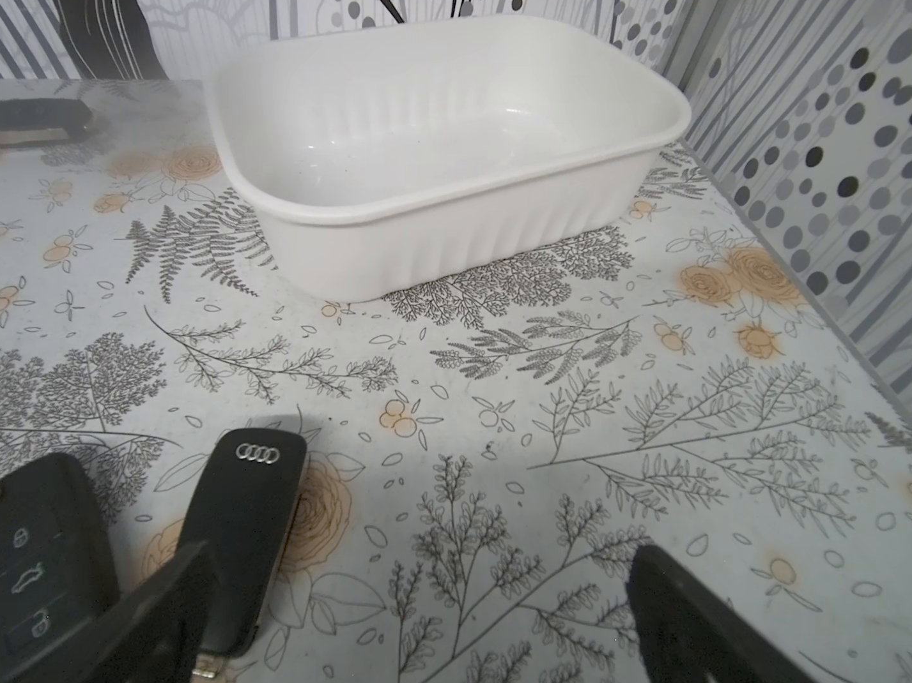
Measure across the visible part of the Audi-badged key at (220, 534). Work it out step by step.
Actual size ≈ 3.5 cm
Opposite edges: (183, 522), (283, 554)
Apparent size = √((283 − 183)² + (554 − 522)²) = 105 px
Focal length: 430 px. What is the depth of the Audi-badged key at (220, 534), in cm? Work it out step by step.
Distance from the camera = focal length × actual size / apparent size = 430 × 3.5 / 105 = 14.3 cm
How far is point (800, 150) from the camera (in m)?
0.319
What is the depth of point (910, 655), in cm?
14.4
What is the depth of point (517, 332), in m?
0.221
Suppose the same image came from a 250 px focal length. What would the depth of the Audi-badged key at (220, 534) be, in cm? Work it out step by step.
Distance from the camera = focal length × actual size / apparent size = 250 × 3.5 / 105 = 8.3 cm
